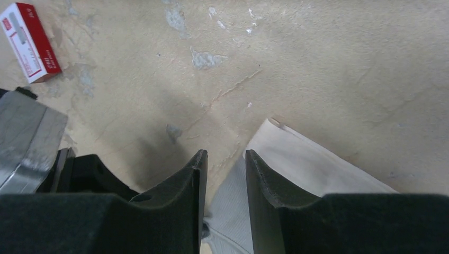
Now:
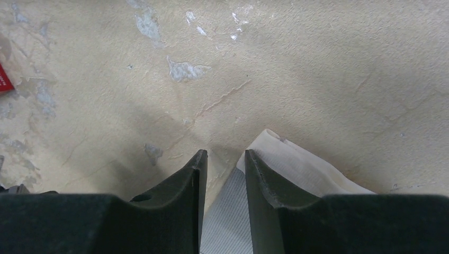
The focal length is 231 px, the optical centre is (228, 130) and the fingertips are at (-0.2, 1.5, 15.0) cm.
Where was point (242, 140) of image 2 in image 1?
[252, 124]
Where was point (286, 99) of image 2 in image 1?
[293, 88]
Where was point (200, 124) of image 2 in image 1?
[216, 108]
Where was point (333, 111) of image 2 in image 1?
[336, 100]
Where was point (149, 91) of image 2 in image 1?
[173, 77]
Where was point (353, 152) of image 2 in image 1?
[353, 139]
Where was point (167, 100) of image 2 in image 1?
[188, 86]
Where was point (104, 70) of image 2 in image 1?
[136, 57]
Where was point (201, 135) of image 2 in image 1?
[216, 118]
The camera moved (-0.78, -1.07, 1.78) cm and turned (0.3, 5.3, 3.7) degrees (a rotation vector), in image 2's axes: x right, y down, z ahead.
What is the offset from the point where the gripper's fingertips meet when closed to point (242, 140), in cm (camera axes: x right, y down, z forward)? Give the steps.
Match in image 1: (252, 124)
Lens distortion: small
Without the rotation = (252, 124) rotated by (-0.3, -5.3, -3.7) degrees = (230, 124)
Disparity in y = 124 - 140 = -16 px
Pixels from centre = 124 - 130 = -6 px
Depth = (focal length · move down - pixels from centre · move ahead) / disparity = (231 · (-1.07) - (-6) · 1.78) / (-16) = (-247.17 - (-10.68)) / (-16) = -236.49 / (-16) = 14.8 cm
Right of the camera = (x - centre x) · depth / focal length = (242 - 228) · 14.8 / 231 = 0.9 cm
Down from the camera = (y - centre y) · depth / focal length = (140 - 130) · 14.8 / 231 = 0.6 cm
Offset = (right, down, depth) - fingertips = (0.9, 0.6, 14.8) - (-0.2, 1.5, 15.0) = (1.1, -0.9, -0.2) cm
Would closing now pinch that exact spot? maybe
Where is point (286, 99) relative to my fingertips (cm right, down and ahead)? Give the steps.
Match in image 1: (293, 88)
Lens distortion: small
Without the rotation = (293, 88) rotated by (-0.3, -5.3, -3.7) degrees = (268, 87)
Disparity in x = 268 - 286 = -18 px
Pixels from centre = 268 - 228 = 40 px
Depth = (focal length · move right - pixels from centre · move ahead) / disparity = (231 · (-0.78) - 40 · 1.78) / (-18) = (-180.18 - 71.2) / (-18) = -251.38 / (-18) = 14.0 cm
Right of the camera = (x - centre x) · depth / focal length = (286 - 228) · 14.0 / 231 = 3.5 cm
Down from the camera = (y - centre y) · depth / focal length = (99 - 130) · 14.0 / 231 = -1.9 cm
Offset = (right, down, depth) - fingertips = (3.5, -1.9, 14.0) - (-0.2, 1.5, 15.0) = (3.7, -3.4, -1.0) cm
Would closing now pinch that exact spot? no
